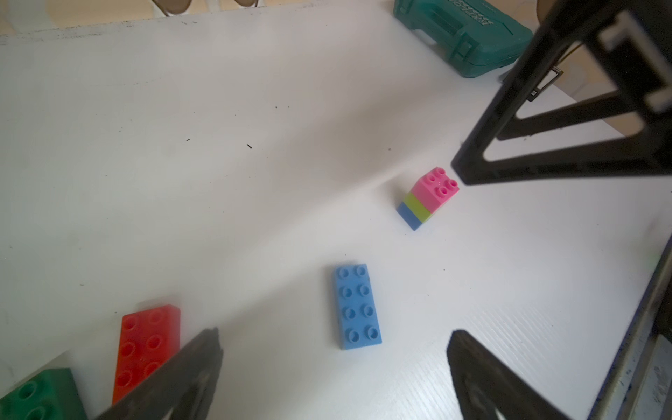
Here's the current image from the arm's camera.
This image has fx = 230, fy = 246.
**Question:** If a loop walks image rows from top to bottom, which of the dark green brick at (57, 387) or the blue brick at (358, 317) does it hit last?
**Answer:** the dark green brick

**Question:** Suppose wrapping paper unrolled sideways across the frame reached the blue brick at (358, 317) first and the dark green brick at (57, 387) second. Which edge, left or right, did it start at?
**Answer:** right

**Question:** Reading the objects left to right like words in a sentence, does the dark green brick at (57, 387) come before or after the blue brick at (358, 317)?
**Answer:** before

